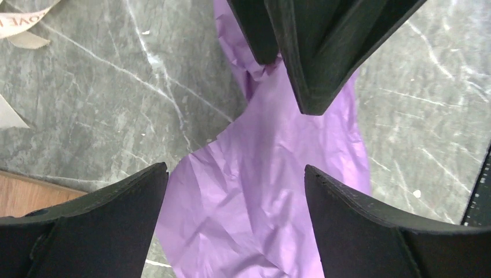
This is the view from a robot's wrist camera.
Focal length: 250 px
1. What's the distance from the claw tips to the purple paper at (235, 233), in cm? Leave out the unit.
10.8
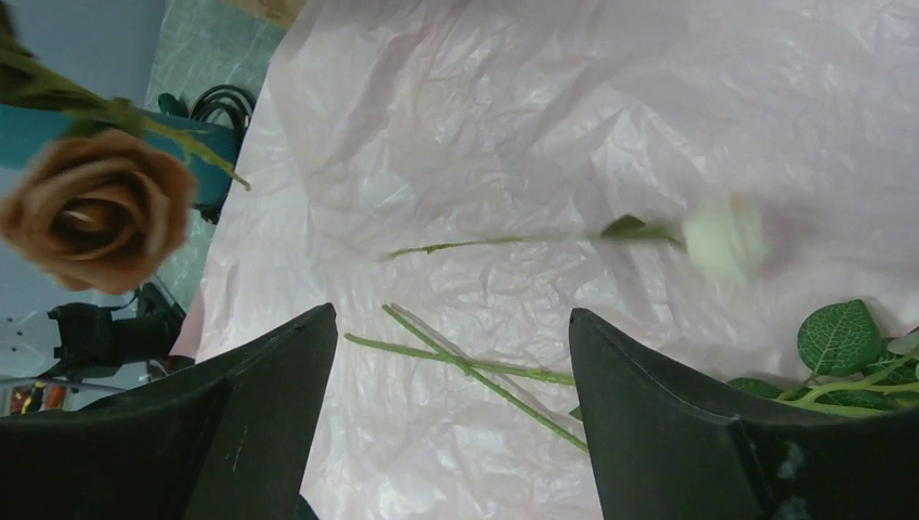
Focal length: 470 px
2. What's the distance from the claw tips to the bloom at (93, 213), in cm? Leave out the unit.
10.4
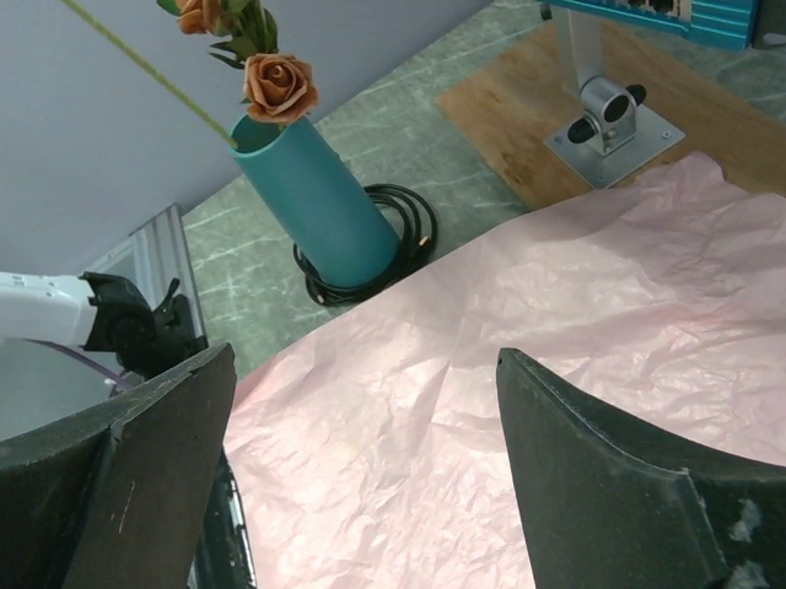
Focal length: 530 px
3. What's the distance from the claw tips to the big peach rose at (280, 92), in cm? Leave out the unit.
25.5
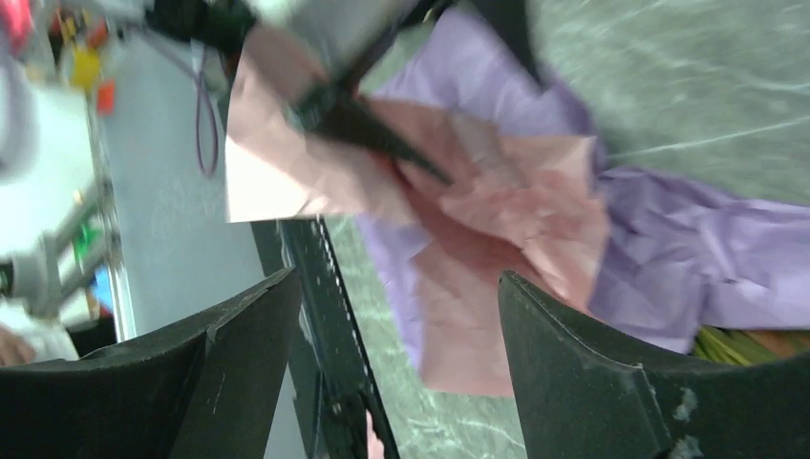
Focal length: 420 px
4. What's the distance from the claw tips to the purple paper at (707, 265), in cm? Leave out the unit.
20.1
